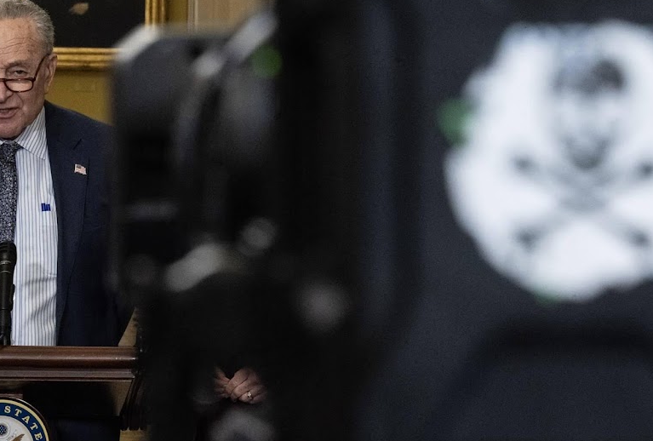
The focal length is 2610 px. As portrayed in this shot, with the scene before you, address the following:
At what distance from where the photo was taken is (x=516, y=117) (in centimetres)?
93

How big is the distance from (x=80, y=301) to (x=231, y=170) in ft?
10.6

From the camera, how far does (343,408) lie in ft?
3.06

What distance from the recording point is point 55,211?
4.34 metres

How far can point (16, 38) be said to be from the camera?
4.26m

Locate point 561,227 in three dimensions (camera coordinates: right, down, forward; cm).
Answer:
(8, 0, 93)

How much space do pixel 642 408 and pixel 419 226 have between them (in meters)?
0.11

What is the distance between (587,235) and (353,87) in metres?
0.10

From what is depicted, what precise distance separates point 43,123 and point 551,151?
3.55 m

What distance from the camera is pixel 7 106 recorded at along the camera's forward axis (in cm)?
428

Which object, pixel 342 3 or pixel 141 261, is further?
pixel 141 261

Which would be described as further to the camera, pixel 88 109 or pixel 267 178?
pixel 88 109

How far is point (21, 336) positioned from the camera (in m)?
4.38

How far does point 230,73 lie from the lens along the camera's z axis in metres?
1.06

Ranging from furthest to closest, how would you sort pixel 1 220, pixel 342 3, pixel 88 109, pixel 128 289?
pixel 88 109 → pixel 1 220 → pixel 128 289 → pixel 342 3

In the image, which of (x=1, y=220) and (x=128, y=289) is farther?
(x=1, y=220)

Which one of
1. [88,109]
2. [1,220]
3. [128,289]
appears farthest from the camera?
[88,109]

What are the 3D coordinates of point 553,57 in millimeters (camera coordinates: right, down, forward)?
(81, -58, 934)

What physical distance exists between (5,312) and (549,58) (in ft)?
10.5

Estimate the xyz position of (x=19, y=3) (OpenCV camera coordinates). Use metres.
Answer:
(-0.51, -0.36, 4.34)

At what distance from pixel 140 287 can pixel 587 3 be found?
279mm

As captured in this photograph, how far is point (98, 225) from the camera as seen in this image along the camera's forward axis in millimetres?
4337

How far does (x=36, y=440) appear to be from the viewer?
14.0ft
